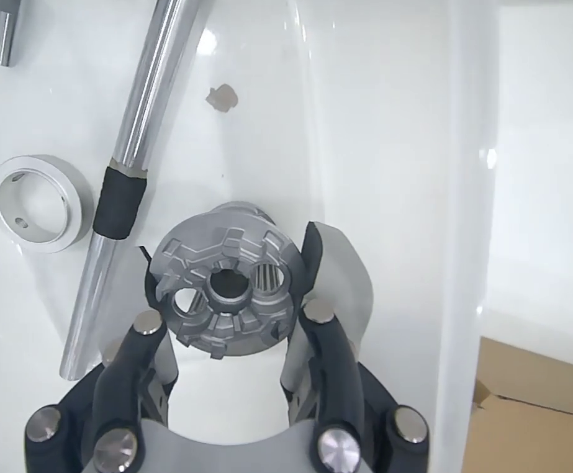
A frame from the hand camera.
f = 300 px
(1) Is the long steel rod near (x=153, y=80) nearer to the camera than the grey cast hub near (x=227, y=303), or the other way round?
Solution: The grey cast hub, it seems.
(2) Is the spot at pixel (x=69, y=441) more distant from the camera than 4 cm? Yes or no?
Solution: yes
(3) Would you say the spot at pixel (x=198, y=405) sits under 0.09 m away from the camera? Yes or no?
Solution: no
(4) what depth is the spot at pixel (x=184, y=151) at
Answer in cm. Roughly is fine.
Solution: It's roughly 14 cm from the lens.
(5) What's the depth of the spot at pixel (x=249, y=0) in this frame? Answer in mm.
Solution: Approximately 120 mm.
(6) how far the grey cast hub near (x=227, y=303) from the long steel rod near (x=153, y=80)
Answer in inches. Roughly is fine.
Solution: Around 4 in, point to point.
